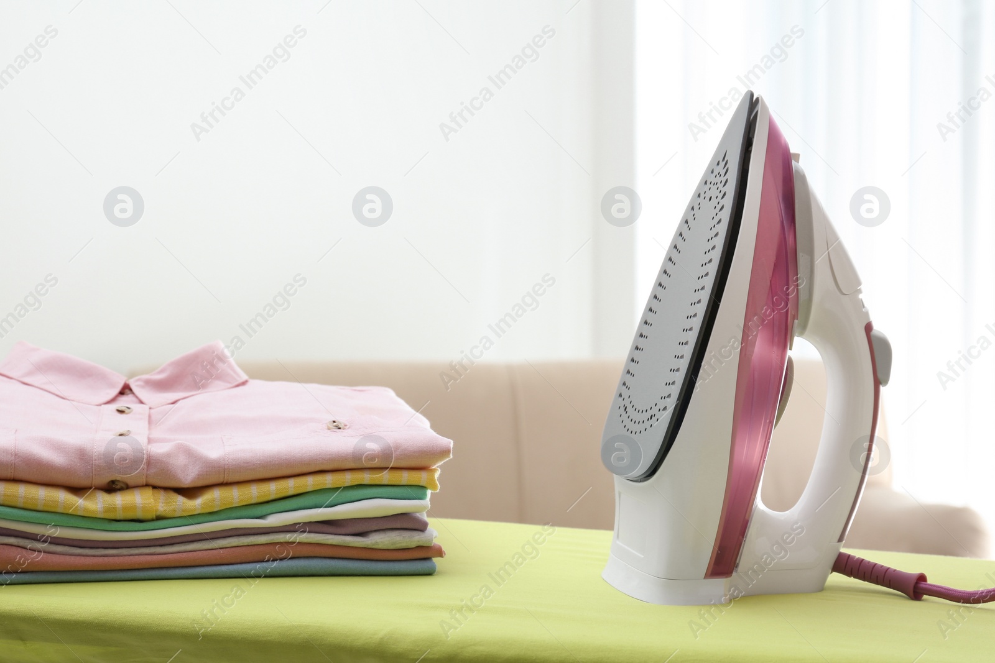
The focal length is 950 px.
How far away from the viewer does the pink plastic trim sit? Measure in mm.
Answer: 536mm
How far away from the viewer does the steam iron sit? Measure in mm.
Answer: 530mm
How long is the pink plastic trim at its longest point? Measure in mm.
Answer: 260mm
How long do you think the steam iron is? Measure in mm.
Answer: 285mm
